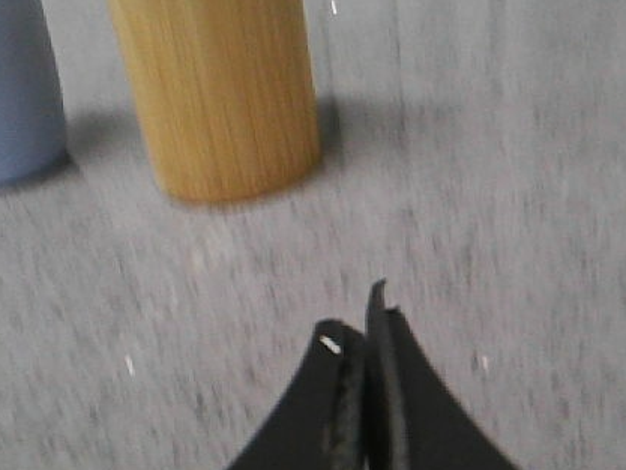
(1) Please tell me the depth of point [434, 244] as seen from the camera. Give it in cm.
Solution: Maybe 28.6 centimetres.
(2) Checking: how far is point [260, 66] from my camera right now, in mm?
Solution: Around 300 millimetres.
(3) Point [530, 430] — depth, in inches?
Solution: Depth: 8.3 inches.
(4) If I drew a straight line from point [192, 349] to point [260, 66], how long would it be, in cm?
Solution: About 11.7 centimetres apart.
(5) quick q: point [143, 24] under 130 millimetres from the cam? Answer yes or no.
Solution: No.
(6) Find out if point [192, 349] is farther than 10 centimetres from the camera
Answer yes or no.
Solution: Yes.
